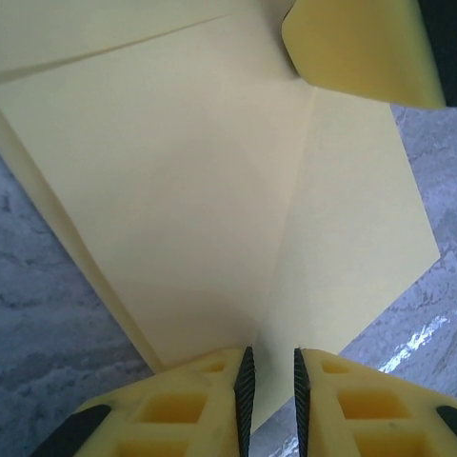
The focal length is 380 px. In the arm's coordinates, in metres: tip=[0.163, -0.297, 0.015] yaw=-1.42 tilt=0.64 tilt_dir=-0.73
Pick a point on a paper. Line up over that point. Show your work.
Paper: at (196, 191)
Where the gripper would land: (263, 362)
Gap right in the picture ~ -0.018 m
Gap up in the picture ~ 0.043 m
Picture right, in the arm's axes = (cos(yaw), sin(yaw)) = (cos(-1.42), sin(-1.42)) = (0.150, -0.989)
Picture up, in the arm's axes = (-sin(yaw), cos(yaw)) = (0.989, 0.150)
Move = gap right * picture right + gap up * picture up = -0.018 * (0.150, -0.989) + 0.043 * (0.989, 0.150) = (0.040, 0.024) m
Goal = tip + move = (0.163, -0.297) + (0.040, 0.024) = (0.203, -0.273) m
Length of the move = sqrt(0.040**2 + 0.024**2) = 0.047 m
Lined up before moving (within 0.02 m)? 0.047 >= 0.02, so no
